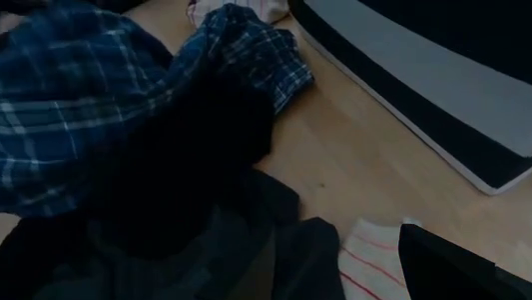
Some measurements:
Figure out whether the plaid garment at pixel (82, 76) lies left or right of the hand.
Answer: Left!
From the hand camera, give the plaid garment at pixel (82, 76)'s vertical offset from the gripper centerline.
Answer: It's 4.4 cm up.
How much approach distance remains between the fingertips and the plaid garment at pixel (82, 76)?
Answer: About 17.0 cm, forward only.
